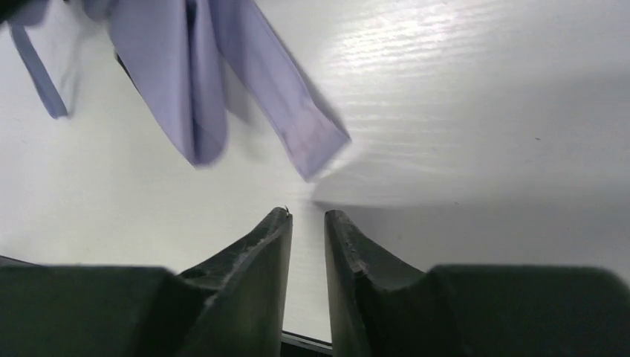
Input: How far the fingers are from the strap at (33, 71)?
[A] 19.6 inches [B] 10.2 inches
Output: [B] 10.2 inches
